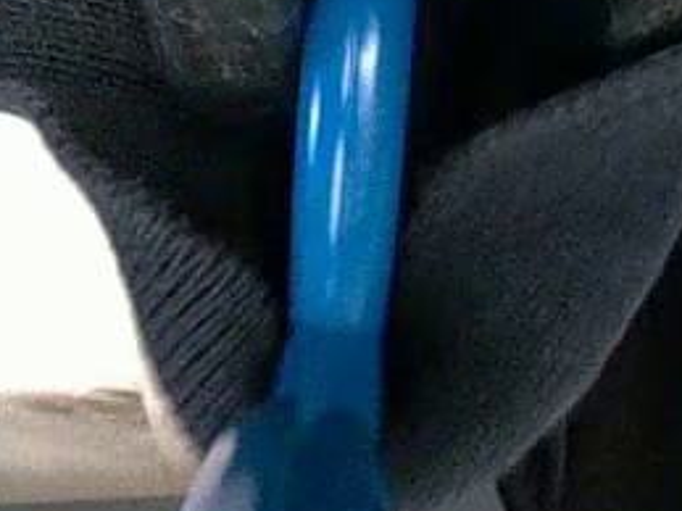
depth of the spot at (606, 93) (meters): 0.07
lens-to-spot at (438, 183) distance (meters): 0.08
the spot at (554, 322) z-depth (meters): 0.09
the spot at (412, 438) depth value (meters): 0.09
camera range to the spot at (383, 172) (meters): 0.08
measured depth of the spot at (88, 25) (meters): 0.08
